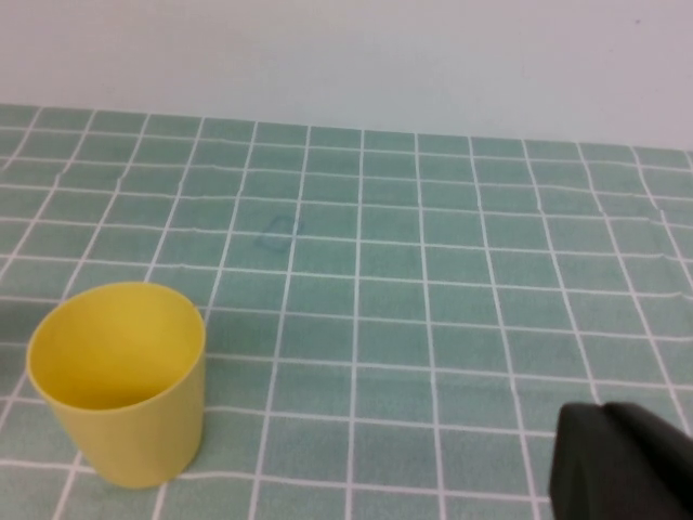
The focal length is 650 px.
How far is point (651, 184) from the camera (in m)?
0.574
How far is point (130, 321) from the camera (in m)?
0.337
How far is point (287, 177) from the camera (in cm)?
55.2
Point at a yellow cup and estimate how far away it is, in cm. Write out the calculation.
Location: (119, 380)
Endpoints: (115, 283), (115, 484)
Apparent size = 484 - 283 = 201 px
True size ~ 10.1 cm
Distance = focal length * true size / apparent size = 650 * 10.1 / 201 = 32.7 cm
